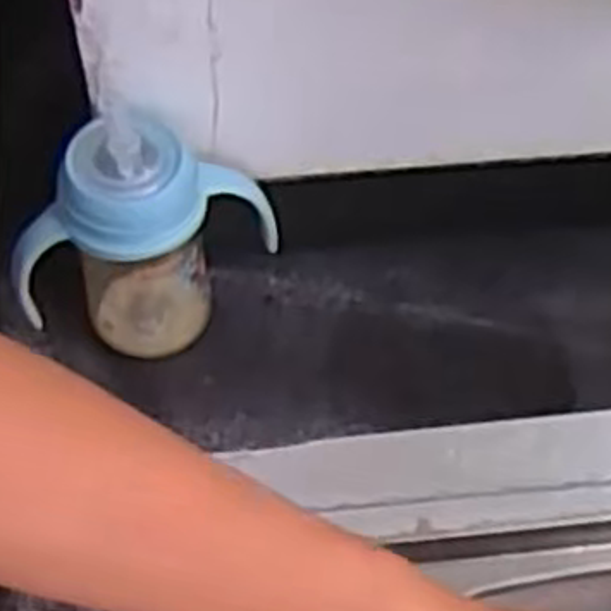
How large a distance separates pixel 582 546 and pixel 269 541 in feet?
0.707

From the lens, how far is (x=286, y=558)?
427 millimetres

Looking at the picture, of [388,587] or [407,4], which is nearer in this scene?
[388,587]

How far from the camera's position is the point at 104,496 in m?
0.415

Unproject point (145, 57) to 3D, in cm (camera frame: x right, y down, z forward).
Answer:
(-7.0, -10.7, 53.9)

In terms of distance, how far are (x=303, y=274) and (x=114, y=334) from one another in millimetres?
110

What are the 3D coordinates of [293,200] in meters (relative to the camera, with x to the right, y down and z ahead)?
(-0.006, -0.053, 0.620)

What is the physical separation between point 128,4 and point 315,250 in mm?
183

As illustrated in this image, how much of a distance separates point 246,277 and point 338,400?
87 millimetres

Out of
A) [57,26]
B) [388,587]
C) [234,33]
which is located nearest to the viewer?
[388,587]

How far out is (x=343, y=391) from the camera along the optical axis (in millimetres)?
617

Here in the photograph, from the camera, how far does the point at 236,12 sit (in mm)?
526

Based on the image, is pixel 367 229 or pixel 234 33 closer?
pixel 234 33

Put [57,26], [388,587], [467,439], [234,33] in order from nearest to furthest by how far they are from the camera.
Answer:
[388,587] → [234,33] → [467,439] → [57,26]

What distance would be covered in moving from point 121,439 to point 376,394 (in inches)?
8.74

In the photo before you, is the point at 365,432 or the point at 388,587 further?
the point at 365,432

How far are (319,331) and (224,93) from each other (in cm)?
14.3

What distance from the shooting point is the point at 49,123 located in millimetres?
770

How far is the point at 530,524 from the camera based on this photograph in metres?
0.574

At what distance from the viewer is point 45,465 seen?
1.333ft

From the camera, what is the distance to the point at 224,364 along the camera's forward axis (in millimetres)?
627

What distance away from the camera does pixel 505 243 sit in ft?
2.136

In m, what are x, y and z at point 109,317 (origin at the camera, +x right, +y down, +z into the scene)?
(-0.097, 0.006, 0.603)
